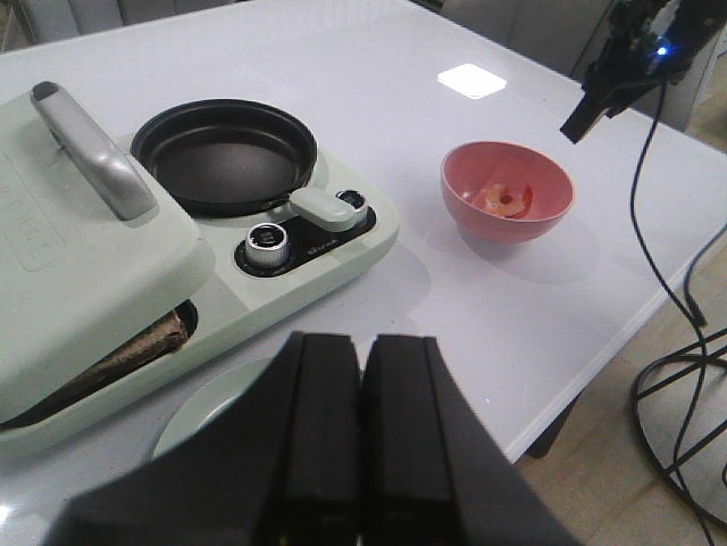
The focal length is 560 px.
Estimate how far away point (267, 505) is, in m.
0.066
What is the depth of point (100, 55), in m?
0.767
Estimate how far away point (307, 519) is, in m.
0.071
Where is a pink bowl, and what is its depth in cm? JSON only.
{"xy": [478, 165], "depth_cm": 61.6}
